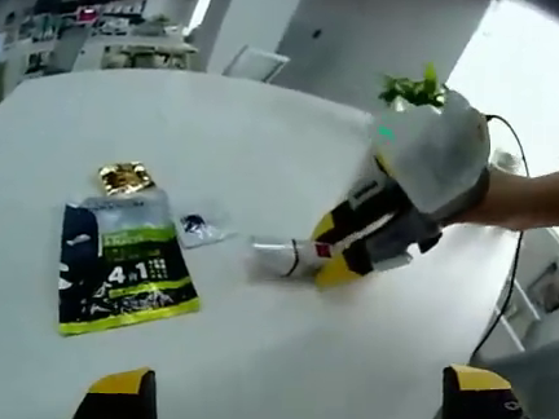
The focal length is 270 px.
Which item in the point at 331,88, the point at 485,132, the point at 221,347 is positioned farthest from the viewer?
the point at 331,88

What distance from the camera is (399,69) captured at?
2218 mm

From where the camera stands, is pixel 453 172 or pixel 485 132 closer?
pixel 485 132

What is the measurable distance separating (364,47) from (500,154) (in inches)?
90.11

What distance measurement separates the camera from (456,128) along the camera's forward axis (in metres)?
0.131

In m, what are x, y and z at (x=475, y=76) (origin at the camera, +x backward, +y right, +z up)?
(-1.715, 1.633, 1.241)

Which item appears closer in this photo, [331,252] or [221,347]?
[221,347]

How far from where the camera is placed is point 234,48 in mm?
2395

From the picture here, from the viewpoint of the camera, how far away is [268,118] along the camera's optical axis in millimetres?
676

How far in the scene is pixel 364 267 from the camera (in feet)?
0.731

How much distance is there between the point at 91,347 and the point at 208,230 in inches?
6.43

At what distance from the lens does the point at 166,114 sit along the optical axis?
0.502 meters

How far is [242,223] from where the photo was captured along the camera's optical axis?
0.304 metres

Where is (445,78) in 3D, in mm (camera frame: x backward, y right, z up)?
(-1917, 1431, 1245)

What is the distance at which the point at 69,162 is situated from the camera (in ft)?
0.940

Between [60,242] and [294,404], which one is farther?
[60,242]

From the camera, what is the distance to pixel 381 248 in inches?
8.46

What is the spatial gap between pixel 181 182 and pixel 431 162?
0.278m

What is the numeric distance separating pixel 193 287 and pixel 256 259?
0.242ft

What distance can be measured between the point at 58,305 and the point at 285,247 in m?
0.203

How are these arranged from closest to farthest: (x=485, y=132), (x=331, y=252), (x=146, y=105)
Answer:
(x=485, y=132), (x=331, y=252), (x=146, y=105)

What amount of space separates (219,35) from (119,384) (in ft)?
9.266

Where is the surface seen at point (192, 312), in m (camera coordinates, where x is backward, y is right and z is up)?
(-0.194, -0.069, -0.077)
